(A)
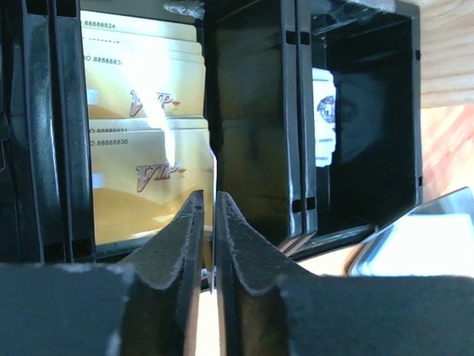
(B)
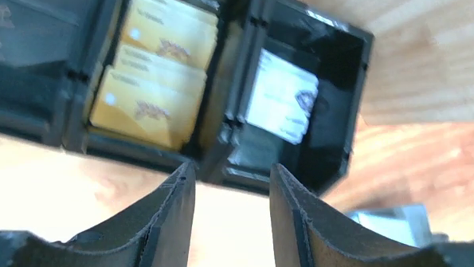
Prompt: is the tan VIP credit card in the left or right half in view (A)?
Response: Left.

